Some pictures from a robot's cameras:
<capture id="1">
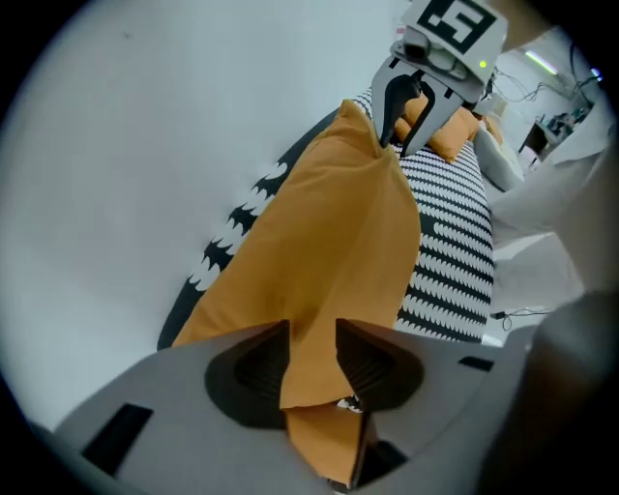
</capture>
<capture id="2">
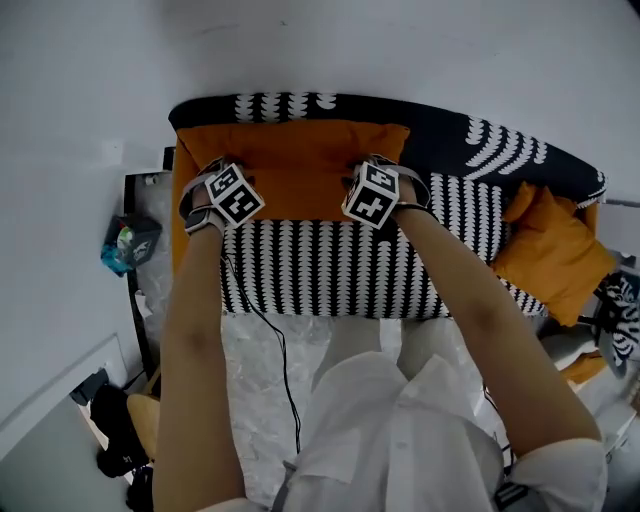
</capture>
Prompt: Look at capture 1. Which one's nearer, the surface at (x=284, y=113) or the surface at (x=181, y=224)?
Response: surface at (x=181, y=224)

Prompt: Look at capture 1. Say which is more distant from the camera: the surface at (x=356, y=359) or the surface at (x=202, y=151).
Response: surface at (x=202, y=151)

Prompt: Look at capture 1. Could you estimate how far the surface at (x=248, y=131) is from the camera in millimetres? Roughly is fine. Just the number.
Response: 183

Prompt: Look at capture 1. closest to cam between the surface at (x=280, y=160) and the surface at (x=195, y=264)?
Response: surface at (x=195, y=264)

